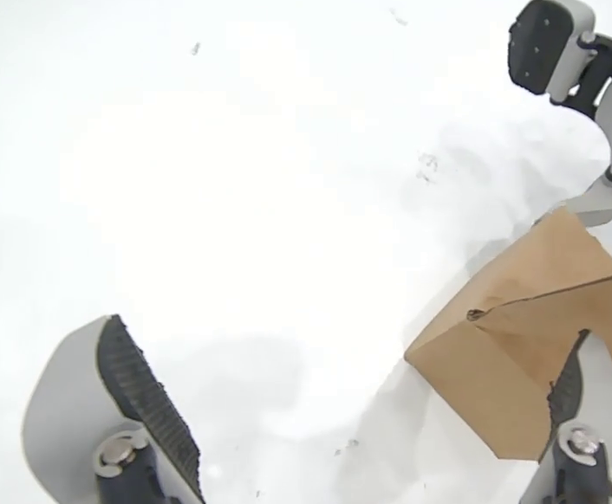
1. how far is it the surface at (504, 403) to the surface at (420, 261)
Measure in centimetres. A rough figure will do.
~10 centimetres
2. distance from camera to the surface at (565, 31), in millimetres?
~232 millimetres
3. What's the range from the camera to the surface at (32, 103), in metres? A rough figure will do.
~0.26 metres
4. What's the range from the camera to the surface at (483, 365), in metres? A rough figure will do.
~0.17 metres
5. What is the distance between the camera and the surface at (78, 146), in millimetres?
~253 millimetres
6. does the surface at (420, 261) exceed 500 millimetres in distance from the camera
No
